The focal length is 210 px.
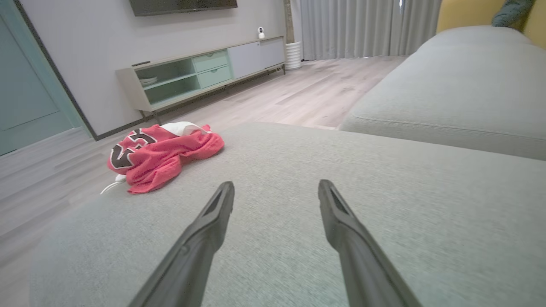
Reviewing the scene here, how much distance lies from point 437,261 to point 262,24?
346.6 cm

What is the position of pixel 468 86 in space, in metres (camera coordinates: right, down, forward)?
(0.459, -0.198, 0.477)

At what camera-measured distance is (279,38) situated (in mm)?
2771

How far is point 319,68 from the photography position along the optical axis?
298.8 cm

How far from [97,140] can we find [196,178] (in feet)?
7.120

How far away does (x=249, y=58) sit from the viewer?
247.3 cm

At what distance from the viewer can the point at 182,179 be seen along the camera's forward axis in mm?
322

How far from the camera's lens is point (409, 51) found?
2895 millimetres

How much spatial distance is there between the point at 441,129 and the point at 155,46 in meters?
2.464

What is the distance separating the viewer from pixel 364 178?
24.3cm

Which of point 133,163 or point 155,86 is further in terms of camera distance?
point 155,86

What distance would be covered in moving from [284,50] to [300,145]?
3053 millimetres

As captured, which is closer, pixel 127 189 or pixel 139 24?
pixel 127 189

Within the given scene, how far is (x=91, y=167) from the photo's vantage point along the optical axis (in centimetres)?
138.6

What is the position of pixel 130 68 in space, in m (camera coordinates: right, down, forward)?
(-1.136, -0.812, 1.638)

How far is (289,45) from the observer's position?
10.022ft
